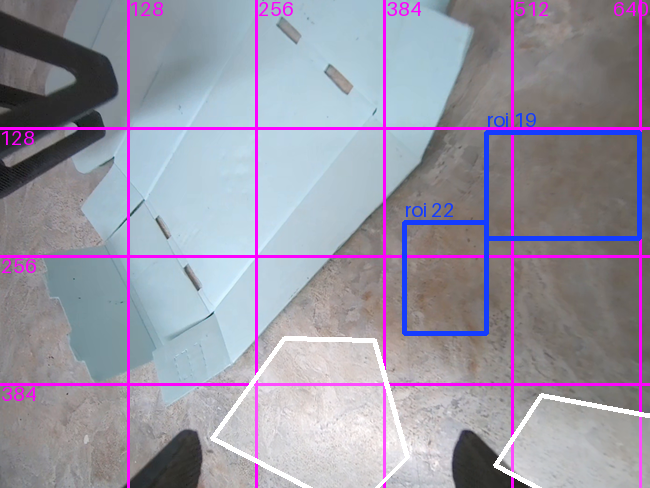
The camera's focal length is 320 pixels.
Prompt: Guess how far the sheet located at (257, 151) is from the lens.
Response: Approx. 192 millimetres

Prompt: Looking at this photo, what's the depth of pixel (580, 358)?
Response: Approx. 120 millimetres

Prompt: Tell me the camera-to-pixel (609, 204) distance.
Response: Approx. 121 millimetres

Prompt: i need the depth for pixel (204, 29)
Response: Approx. 216 millimetres

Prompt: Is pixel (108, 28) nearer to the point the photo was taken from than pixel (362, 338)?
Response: No

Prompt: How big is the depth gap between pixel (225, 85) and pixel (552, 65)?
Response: Approx. 74 millimetres

